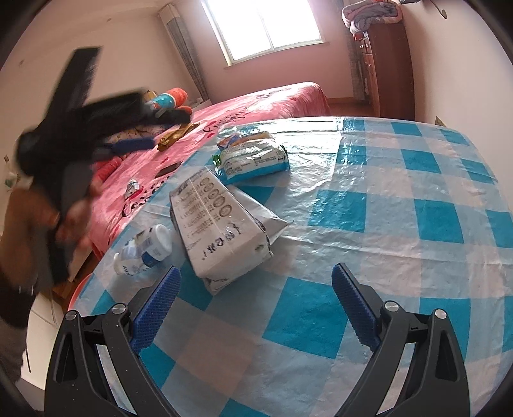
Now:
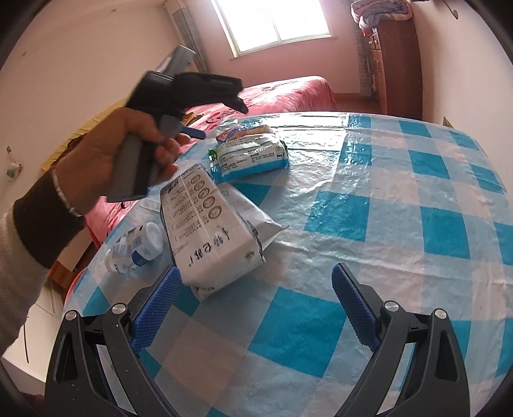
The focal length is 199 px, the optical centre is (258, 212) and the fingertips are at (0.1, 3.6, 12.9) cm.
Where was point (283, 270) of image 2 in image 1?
[291, 261]
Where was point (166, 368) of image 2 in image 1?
[181, 364]
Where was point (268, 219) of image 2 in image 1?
[274, 216]
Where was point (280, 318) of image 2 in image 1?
[291, 305]
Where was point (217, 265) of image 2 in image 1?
[230, 257]
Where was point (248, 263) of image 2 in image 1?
[258, 256]
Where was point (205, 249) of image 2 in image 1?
[218, 243]
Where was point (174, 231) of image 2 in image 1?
[187, 229]
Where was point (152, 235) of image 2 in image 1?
[161, 236]
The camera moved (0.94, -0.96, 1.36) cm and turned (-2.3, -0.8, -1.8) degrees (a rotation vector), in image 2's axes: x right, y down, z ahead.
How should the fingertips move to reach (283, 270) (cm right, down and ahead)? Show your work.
In image 1: (291, 261)
Lens distortion: too large to triangulate
Estimated depth ≈ 15.4 cm
Right of the camera ≈ 2.1 cm
Down from the camera ≈ 4.7 cm
From the fingertips = (right, down, depth) - fingertips = (2.1, 4.7, 15.4) - (0.1, 3.6, 12.9) = (2.0, 1.1, 2.5) cm
If I closed now, would that point be between the fingertips? no
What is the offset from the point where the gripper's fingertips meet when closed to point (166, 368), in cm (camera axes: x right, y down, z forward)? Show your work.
In image 1: (181, 364)
Lens distortion: too large to triangulate
Estimated depth ≈ 11.2 cm
Right of the camera ≈ -7.6 cm
Down from the camera ≈ 12.9 cm
From the fingertips = (right, down, depth) - fingertips = (-7.6, 12.9, 11.2) - (0.1, 3.6, 12.9) = (-7.7, 9.3, -1.7) cm
If I closed now, would that point be between the fingertips? no
